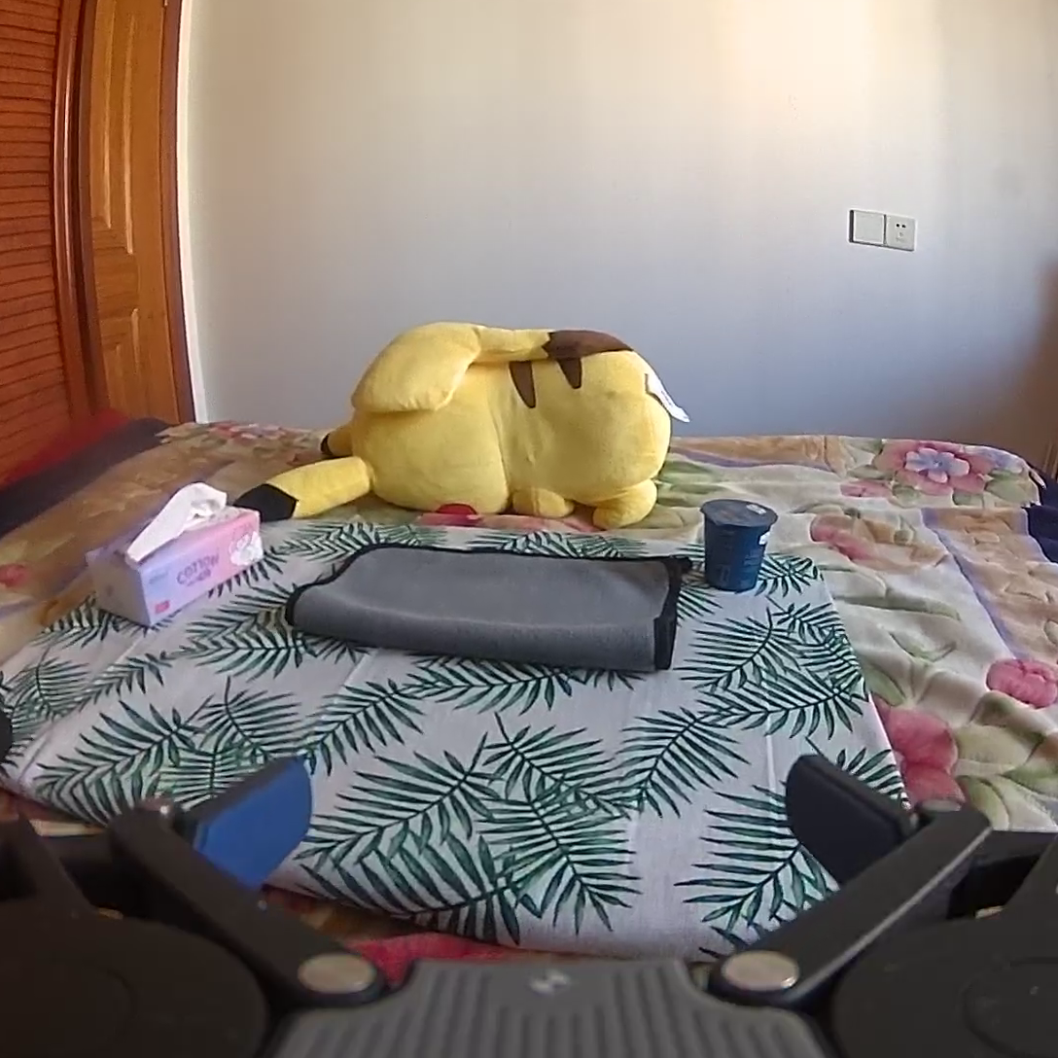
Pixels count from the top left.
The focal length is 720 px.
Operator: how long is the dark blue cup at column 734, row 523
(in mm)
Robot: 81 millimetres
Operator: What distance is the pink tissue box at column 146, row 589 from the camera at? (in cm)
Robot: 53.3 centimetres
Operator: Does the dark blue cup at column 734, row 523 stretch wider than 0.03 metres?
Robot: Yes
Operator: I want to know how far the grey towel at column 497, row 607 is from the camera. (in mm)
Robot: 564 millimetres
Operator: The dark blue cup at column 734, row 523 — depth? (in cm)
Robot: 59.7 centimetres
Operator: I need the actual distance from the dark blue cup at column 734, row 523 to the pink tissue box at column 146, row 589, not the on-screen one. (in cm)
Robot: 49.9 centimetres
